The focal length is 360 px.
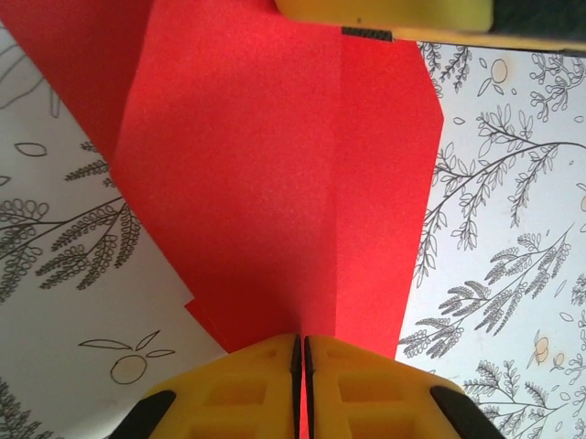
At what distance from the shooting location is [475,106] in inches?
5.21

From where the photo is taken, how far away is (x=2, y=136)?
0.075 meters

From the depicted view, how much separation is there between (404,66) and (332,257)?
6.5 cm

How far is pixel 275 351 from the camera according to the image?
79mm

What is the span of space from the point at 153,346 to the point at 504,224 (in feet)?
0.461

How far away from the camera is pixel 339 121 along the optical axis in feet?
0.340

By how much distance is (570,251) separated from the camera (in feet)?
0.571

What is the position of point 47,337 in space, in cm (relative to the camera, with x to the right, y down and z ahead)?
(-5.9, 2.8, 8.3)

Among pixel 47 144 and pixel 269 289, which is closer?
pixel 47 144

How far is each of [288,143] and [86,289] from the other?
6.2cm

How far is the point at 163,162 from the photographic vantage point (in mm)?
86

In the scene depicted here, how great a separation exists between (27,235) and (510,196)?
0.166 meters

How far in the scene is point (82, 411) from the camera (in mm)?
89

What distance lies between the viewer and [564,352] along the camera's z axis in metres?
0.185

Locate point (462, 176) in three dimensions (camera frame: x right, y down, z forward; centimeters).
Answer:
(6.3, -1.6, 13.5)

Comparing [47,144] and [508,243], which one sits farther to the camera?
[508,243]

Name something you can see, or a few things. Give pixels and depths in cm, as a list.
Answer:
- creased paper (276, 183): 9.6 cm
